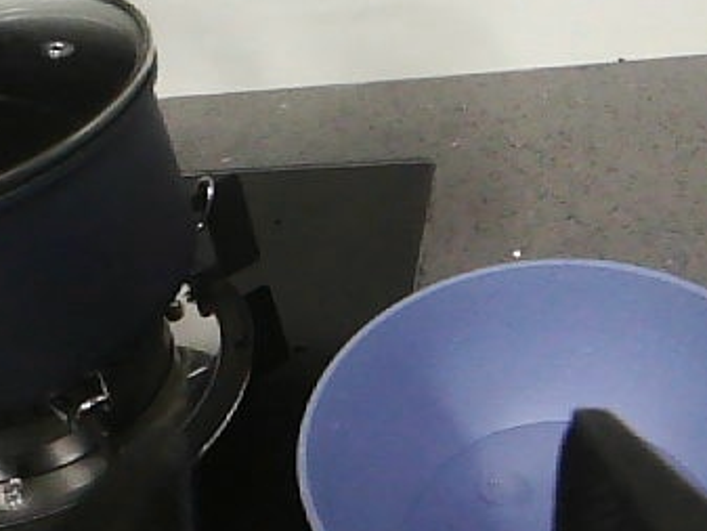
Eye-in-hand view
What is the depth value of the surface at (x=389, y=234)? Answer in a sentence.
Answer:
I'd estimate 50.7 cm.
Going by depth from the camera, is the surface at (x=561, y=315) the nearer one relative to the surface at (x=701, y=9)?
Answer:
Yes
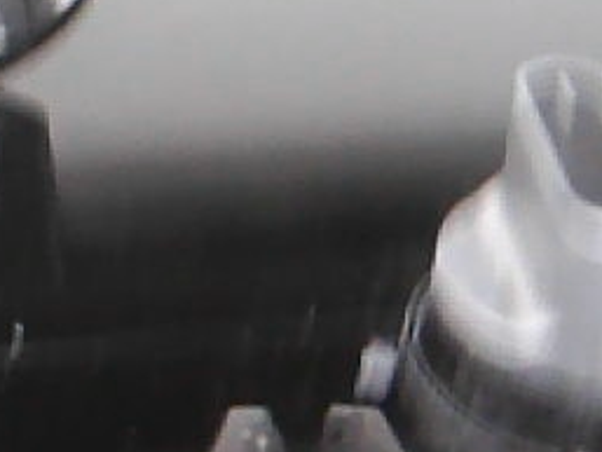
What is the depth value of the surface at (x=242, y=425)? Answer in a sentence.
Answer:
I'd estimate 10.9 cm.
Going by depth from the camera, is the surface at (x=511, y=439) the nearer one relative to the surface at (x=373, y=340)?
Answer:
Yes
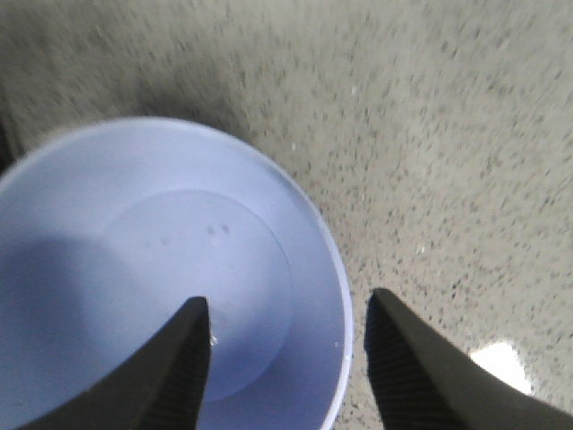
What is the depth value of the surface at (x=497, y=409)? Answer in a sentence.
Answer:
I'd estimate 6.4 cm.
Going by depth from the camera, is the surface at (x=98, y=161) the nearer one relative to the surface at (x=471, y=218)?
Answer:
Yes
